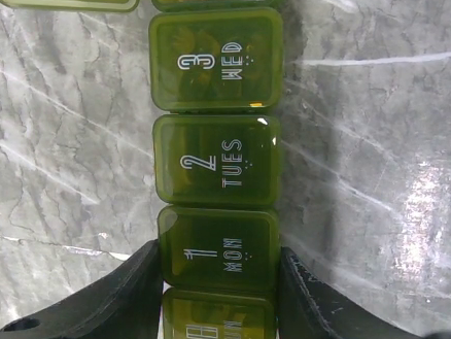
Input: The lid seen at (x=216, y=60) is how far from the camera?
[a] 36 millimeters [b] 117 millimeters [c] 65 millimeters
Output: b
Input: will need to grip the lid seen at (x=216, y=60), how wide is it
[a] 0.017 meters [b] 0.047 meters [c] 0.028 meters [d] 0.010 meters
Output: c
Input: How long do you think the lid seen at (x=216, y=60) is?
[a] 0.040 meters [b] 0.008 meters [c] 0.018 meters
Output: a
